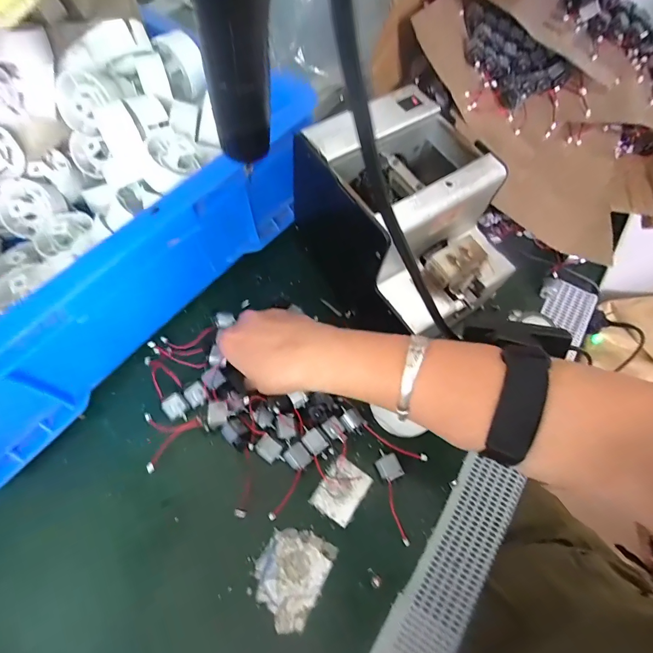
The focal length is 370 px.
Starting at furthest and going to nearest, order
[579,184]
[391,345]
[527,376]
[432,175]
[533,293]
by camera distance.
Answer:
[579,184] → [533,293] → [432,175] → [391,345] → [527,376]

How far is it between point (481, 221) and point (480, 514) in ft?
0.96

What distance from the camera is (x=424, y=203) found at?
274 mm

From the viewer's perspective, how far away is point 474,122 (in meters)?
0.42

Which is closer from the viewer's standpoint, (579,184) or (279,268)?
(279,268)

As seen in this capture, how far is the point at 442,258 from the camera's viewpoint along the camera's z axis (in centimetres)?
30.6

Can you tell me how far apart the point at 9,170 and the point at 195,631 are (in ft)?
1.67

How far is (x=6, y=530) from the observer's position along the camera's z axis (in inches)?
11.82

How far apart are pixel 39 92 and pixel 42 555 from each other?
1.364 ft

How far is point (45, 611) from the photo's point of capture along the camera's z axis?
0.31 m

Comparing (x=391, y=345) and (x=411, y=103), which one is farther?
(x=411, y=103)

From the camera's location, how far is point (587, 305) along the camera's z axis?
41.3 centimetres

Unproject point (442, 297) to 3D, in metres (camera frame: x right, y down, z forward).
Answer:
(0.099, -0.025, 0.320)

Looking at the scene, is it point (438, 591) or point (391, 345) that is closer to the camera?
point (391, 345)

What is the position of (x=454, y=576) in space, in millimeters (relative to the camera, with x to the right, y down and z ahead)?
(102, 199, 298)

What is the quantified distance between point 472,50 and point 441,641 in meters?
0.57

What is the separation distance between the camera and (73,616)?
329 mm

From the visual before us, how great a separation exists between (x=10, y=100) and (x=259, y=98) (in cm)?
31.9

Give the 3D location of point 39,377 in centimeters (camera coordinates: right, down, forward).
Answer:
(-20.9, 3.7, 27.3)

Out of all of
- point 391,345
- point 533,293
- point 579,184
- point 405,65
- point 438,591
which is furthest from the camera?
point 579,184

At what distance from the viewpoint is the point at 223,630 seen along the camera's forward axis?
1.311 ft

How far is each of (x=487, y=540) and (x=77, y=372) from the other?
14.32 inches

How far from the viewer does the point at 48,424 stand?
0.31 meters
